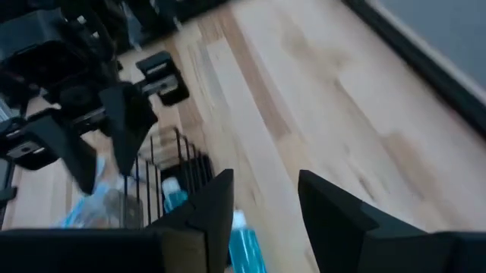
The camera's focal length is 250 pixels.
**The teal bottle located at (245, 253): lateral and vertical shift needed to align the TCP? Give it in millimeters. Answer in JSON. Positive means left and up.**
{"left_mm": 8, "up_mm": -170}

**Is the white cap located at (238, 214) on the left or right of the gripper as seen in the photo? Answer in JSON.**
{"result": "left"}

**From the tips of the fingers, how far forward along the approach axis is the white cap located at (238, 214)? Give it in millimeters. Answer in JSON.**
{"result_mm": 159}

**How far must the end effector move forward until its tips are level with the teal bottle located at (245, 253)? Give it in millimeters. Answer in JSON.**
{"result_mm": 122}

